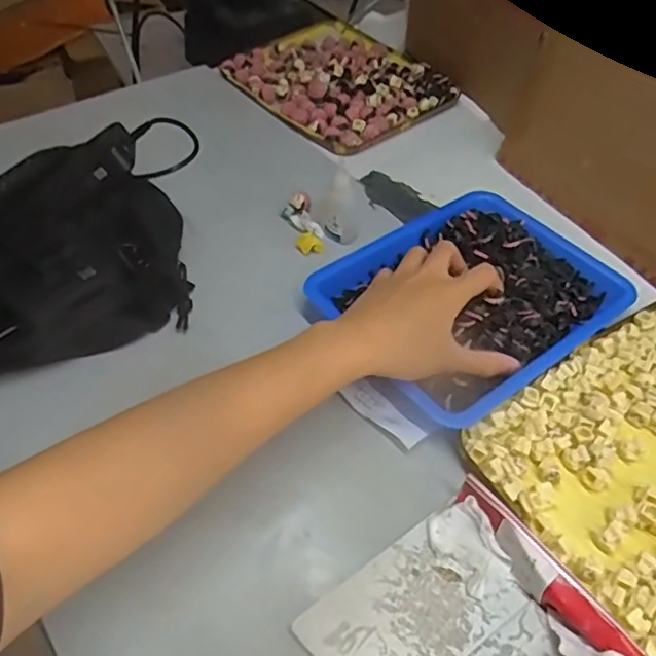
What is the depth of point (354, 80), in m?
0.707
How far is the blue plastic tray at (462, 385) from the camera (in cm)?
46.7
